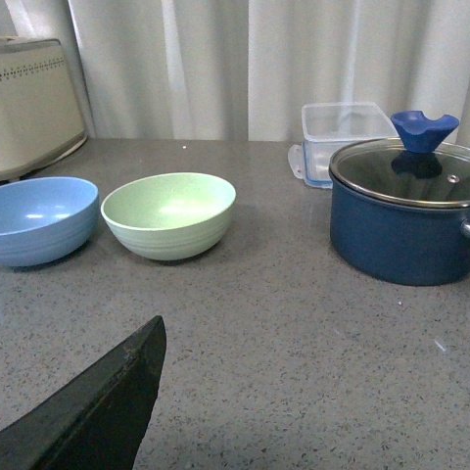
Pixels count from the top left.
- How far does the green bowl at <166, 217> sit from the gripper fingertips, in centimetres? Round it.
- 38 cm in a straight line.
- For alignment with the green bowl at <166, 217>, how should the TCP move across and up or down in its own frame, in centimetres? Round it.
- Move the gripper 15 cm to the left and 13 cm down.
